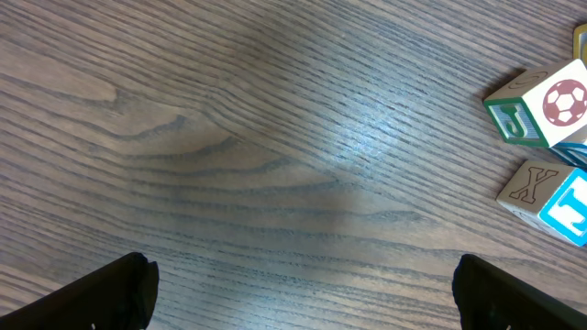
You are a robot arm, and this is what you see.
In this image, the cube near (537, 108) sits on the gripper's right.
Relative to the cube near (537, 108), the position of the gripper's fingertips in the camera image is lower.
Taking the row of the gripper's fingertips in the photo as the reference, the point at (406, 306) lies below it.
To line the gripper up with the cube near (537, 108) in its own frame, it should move 11.3 centimetres right and 3.6 centimetres up.
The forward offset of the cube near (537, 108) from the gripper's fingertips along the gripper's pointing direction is 6.4 centimetres.
